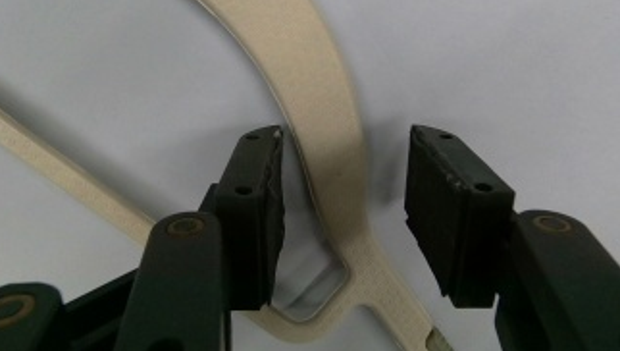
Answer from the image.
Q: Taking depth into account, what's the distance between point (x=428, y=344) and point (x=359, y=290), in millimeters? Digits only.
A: 28
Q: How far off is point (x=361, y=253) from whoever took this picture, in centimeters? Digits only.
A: 11.0
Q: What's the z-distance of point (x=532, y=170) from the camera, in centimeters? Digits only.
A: 11.5
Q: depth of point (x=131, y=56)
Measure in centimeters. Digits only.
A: 9.4
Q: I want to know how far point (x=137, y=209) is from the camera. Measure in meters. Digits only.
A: 0.104
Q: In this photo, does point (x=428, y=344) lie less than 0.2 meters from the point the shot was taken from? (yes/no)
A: Yes
